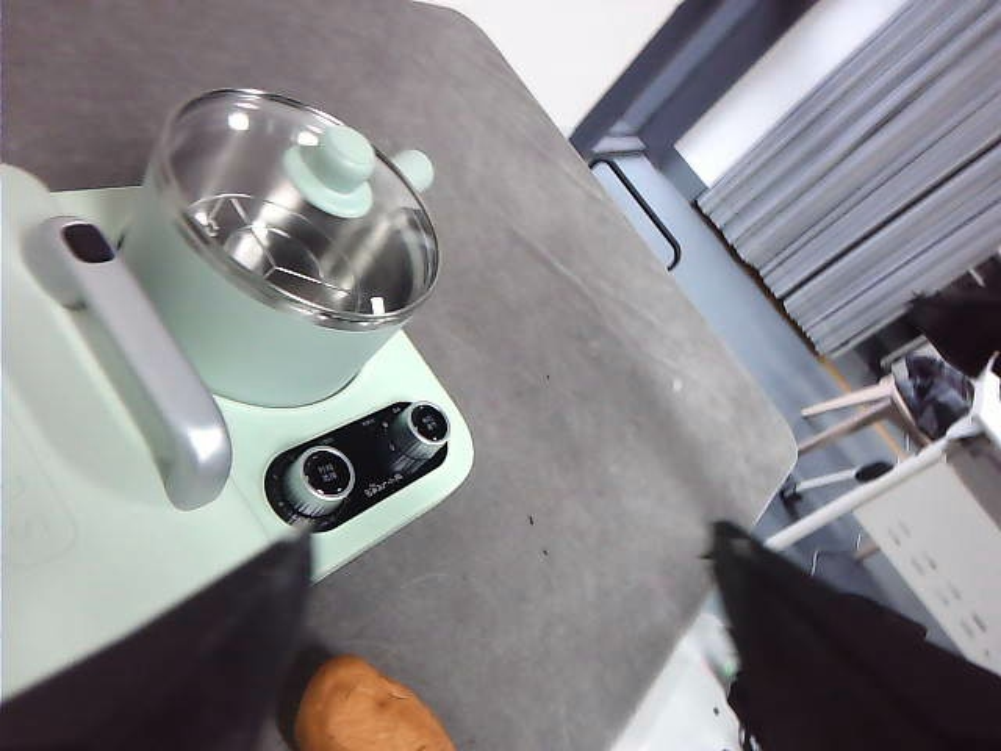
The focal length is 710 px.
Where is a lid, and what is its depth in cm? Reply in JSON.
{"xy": [315, 222], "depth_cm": 38.2}
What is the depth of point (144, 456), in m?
0.314
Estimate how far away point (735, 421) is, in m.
0.853
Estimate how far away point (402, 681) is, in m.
0.421
